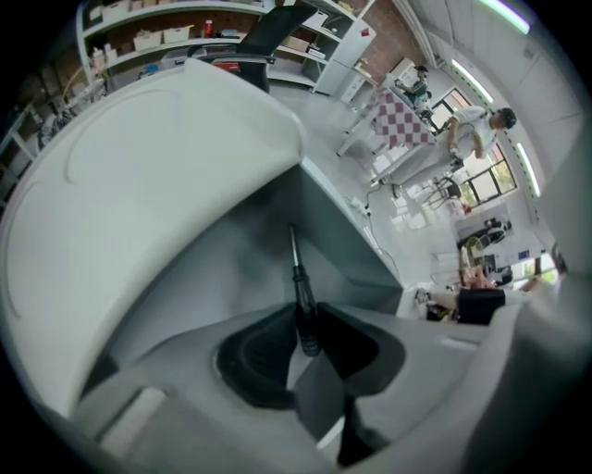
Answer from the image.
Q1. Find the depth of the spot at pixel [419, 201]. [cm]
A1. 198.6cm from the camera.

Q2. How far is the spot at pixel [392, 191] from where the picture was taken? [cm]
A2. Maybe 161.5cm.

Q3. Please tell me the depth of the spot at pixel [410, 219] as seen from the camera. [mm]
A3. It's about 1616mm away.

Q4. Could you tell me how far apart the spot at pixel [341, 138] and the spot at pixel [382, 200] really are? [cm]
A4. My estimate is 93.8cm.

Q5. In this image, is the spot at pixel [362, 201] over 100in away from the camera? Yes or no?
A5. No.

